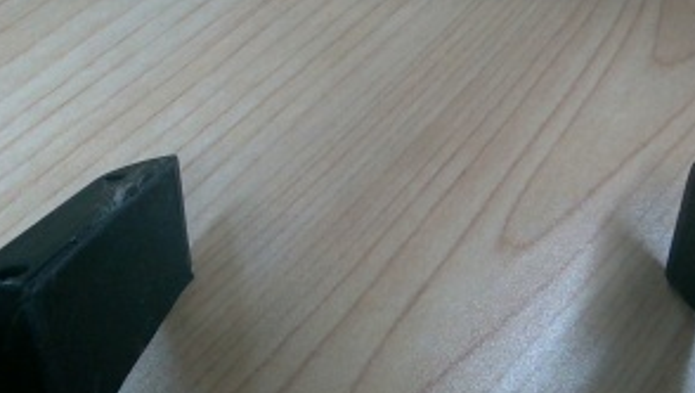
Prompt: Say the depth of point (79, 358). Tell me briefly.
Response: Point (79, 358) lies at roughly 2.6 in from the camera.

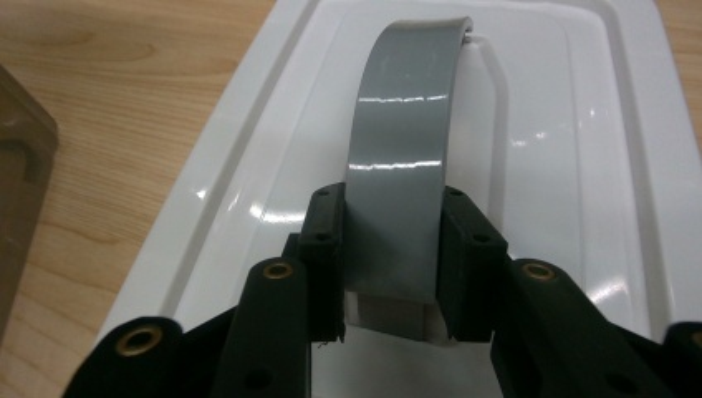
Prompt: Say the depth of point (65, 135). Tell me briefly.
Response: Point (65, 135) lies at roughly 6.3 in from the camera.

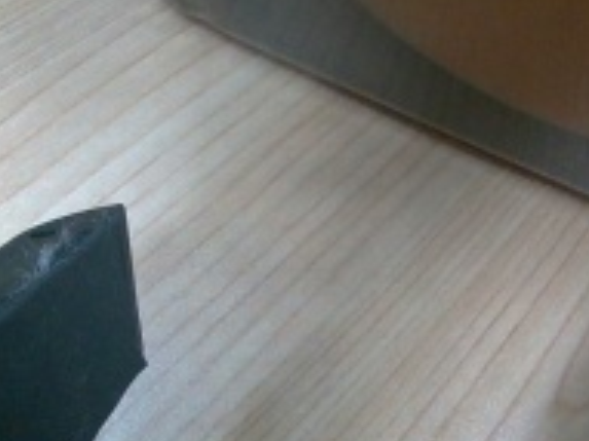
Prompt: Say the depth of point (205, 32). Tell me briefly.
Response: Point (205, 32) lies at roughly 6.5 in from the camera.

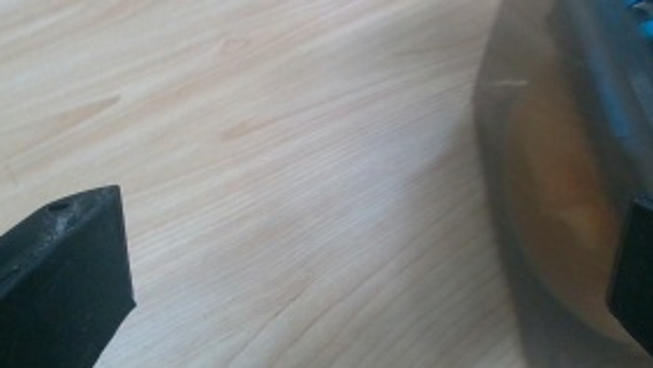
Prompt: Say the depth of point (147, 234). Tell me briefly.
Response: Point (147, 234) lies at roughly 9.0 in from the camera.

